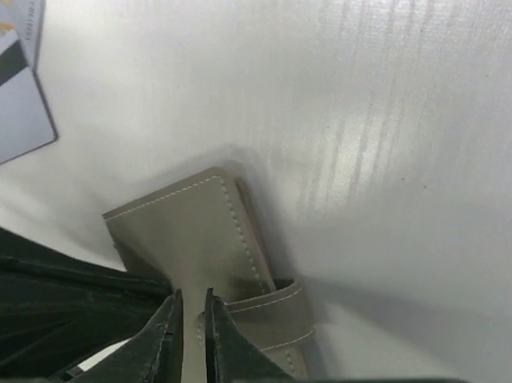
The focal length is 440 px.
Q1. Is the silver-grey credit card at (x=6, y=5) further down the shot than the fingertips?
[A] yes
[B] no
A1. B

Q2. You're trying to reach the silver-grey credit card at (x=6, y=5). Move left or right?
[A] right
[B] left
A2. B

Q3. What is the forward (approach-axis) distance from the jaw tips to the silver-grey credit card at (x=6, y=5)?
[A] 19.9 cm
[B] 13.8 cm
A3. B

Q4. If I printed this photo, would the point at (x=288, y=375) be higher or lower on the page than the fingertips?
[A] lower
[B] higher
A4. A

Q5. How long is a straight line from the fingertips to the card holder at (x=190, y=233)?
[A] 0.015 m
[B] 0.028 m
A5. B

